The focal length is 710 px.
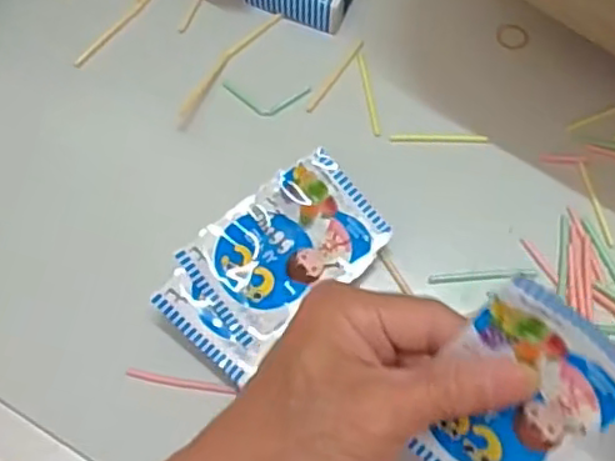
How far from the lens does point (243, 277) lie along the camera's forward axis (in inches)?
15.64

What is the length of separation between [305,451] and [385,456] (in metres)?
0.029

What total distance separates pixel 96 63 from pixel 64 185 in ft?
0.277

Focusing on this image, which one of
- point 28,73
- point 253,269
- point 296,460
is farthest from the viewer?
point 28,73

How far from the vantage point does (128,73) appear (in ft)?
1.582

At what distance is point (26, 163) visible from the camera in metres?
0.489

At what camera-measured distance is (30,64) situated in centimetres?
48.0

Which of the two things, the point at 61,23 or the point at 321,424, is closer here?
the point at 321,424

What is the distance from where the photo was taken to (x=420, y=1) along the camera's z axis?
1.566ft

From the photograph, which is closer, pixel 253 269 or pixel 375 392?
pixel 375 392

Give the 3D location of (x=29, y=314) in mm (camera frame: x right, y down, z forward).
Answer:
(-185, 56, 507)

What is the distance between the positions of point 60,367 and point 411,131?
0.290 meters

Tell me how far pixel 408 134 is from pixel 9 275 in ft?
0.923

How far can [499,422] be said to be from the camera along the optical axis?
0.285 m

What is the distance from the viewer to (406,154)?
1.451ft

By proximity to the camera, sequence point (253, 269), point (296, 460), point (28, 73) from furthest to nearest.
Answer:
point (28, 73)
point (253, 269)
point (296, 460)

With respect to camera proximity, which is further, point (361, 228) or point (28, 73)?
point (28, 73)

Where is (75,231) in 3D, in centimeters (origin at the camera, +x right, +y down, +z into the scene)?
(-15.5, 0.0, 50.1)

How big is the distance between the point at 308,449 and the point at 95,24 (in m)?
0.340

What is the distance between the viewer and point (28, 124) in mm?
484

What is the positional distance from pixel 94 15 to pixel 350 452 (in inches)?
13.90

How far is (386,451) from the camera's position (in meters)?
0.259

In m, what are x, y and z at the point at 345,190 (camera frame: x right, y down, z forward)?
(0.023, -0.023, 0.407)
